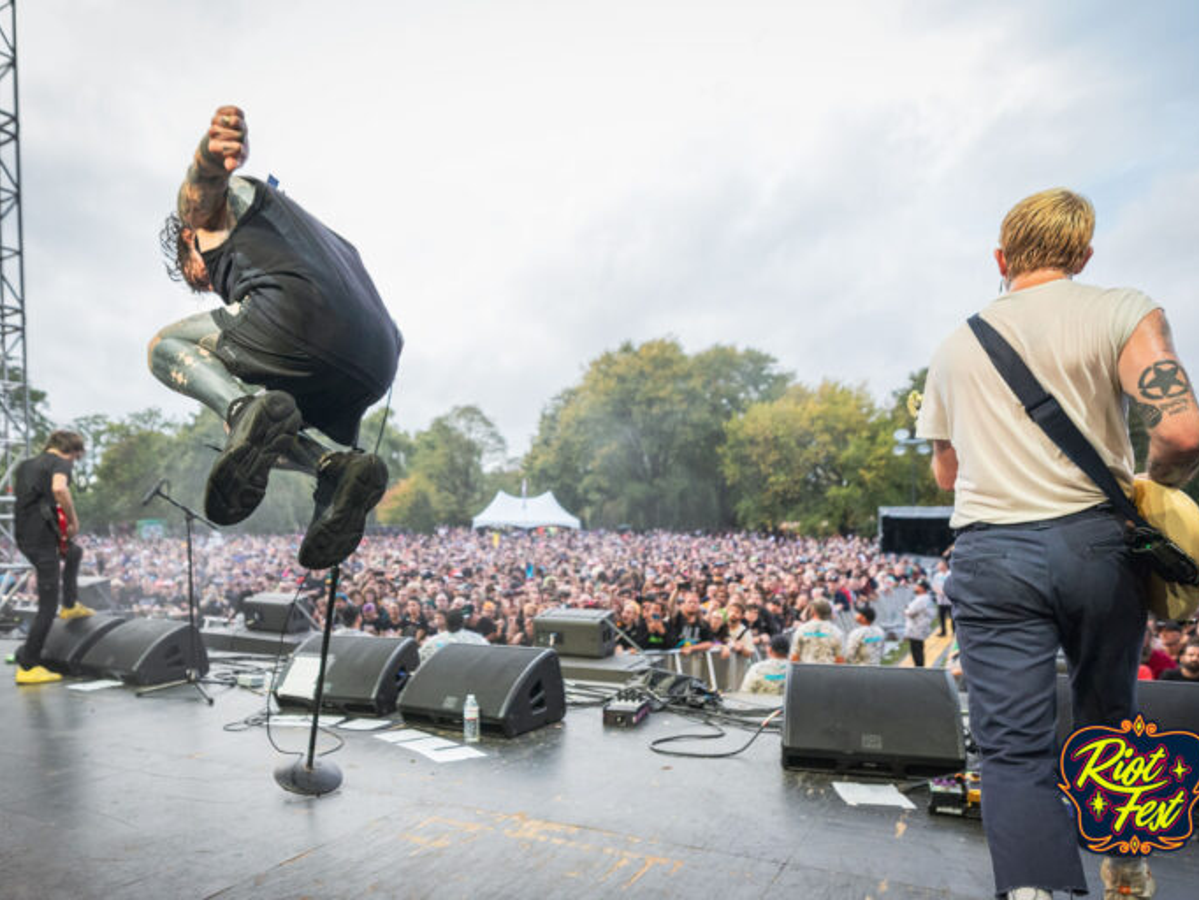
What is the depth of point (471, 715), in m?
3.717
